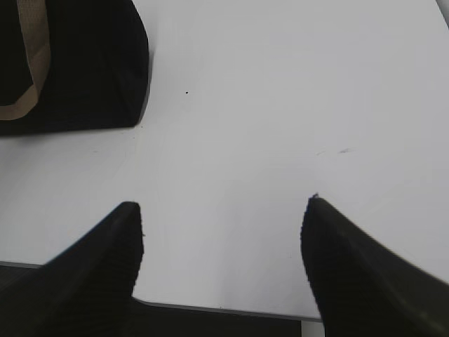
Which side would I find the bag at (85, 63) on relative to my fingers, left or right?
My answer: left.

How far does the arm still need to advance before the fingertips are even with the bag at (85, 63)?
Close to 291 millimetres.

